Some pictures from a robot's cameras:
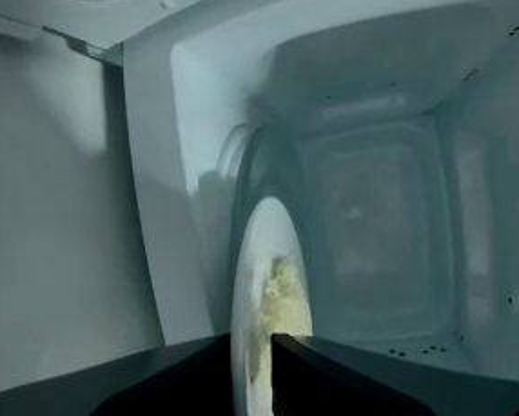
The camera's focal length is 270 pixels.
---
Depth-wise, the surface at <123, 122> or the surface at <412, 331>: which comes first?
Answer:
The surface at <123, 122>
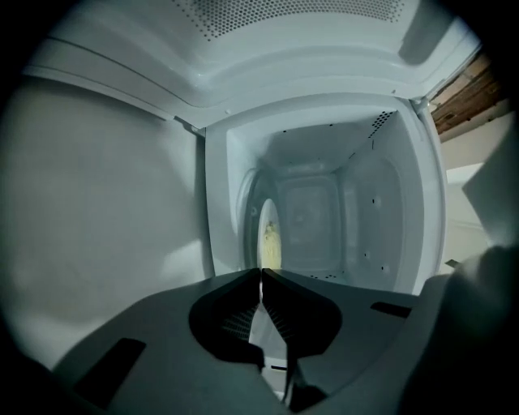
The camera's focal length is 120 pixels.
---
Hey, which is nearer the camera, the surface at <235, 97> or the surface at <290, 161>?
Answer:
The surface at <235, 97>
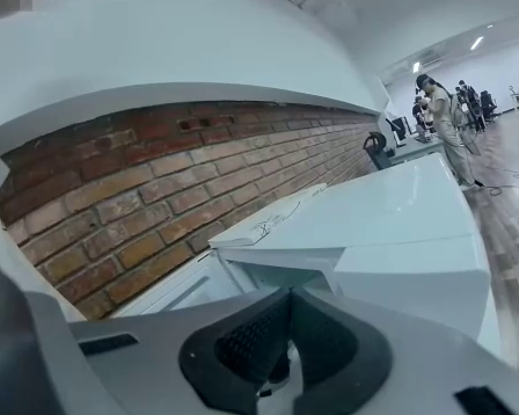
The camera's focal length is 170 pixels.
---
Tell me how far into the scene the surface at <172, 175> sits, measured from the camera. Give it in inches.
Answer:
Around 19.6 inches
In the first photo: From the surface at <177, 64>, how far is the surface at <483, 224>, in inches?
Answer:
Around 11.7 inches
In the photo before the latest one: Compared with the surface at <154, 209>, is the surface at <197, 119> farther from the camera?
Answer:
Yes
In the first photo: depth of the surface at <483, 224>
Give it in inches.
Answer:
Around 9.0 inches
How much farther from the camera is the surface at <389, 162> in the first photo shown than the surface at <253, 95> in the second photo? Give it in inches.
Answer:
9.0 inches
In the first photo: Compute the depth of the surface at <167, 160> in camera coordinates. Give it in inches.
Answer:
Around 4.3 inches
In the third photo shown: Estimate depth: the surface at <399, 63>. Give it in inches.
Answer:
Around 71.1 inches
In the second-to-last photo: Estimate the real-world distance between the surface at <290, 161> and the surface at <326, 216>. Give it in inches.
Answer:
Around 7.0 inches
